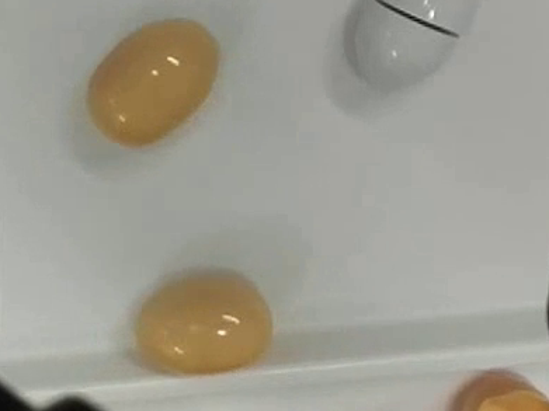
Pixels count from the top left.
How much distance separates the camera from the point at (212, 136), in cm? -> Somewhere near 48.3 cm.
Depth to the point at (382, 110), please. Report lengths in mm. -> The point at (382, 110) sits about 487 mm away.
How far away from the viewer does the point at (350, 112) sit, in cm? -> Around 48.6 cm.
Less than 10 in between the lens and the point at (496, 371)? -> no
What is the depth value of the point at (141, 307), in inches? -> The depth is 20.1 in.
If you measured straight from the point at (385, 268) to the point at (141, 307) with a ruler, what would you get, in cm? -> About 11.9 cm.
